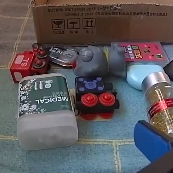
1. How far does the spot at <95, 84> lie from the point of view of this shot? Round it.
0.29 metres
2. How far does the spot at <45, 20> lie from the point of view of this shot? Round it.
0.34 metres
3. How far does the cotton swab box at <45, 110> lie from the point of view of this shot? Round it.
0.24 metres
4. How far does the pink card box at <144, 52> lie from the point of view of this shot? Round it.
0.36 metres
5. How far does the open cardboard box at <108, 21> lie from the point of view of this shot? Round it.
0.35 metres
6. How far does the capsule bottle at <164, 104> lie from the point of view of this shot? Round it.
0.25 metres
